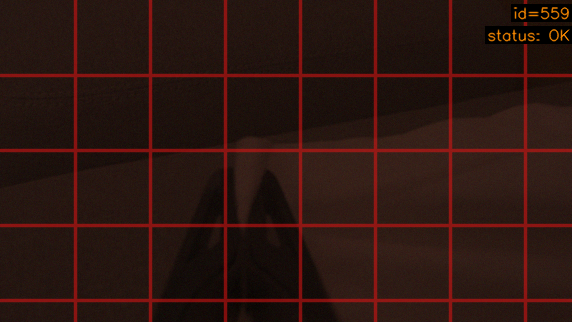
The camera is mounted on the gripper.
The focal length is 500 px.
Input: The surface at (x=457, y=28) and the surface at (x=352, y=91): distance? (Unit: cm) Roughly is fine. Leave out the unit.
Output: 13
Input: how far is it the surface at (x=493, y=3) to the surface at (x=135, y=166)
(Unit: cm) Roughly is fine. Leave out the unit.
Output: 43
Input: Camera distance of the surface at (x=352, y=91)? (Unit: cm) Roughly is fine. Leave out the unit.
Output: 45
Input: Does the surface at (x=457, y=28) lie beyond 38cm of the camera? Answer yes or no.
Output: yes
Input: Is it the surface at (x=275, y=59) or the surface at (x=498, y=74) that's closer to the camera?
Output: surface at (x=275, y=59)
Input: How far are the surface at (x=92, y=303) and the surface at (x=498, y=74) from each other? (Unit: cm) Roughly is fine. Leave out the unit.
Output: 47
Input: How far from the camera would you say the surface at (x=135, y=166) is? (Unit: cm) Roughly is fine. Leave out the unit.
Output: 30
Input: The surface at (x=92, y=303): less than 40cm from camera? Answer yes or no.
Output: yes
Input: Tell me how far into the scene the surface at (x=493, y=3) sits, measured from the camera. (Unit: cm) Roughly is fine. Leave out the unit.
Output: 54
